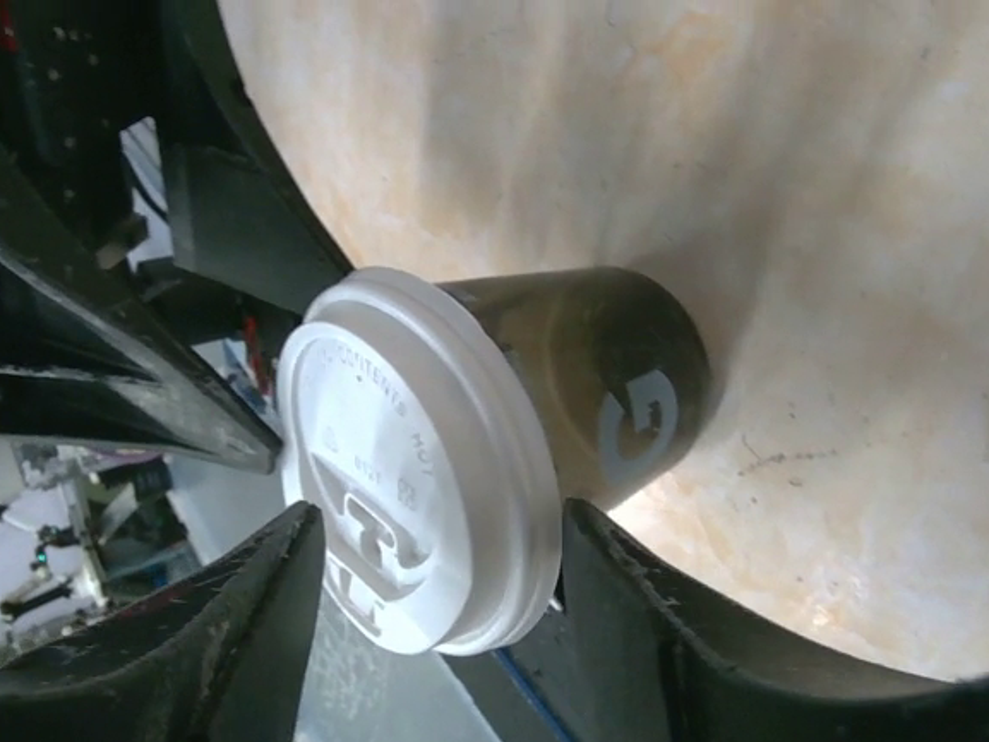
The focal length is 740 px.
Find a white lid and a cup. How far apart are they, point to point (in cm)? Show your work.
White lid: pixel (417, 458), depth ≈ 14.9 cm
Cup: pixel (489, 398), depth ≈ 14.3 cm
Offset in the image plane ≈ 1.8 cm
Depth offset = 14.9 − 14.3 = 0.6 cm
Distance = √(offset in the image plane² + depth offset²) = √(1.8² + 0.6²) = 1.9 cm
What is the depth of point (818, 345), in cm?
18.4
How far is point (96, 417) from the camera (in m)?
0.196
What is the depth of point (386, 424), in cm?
15.3
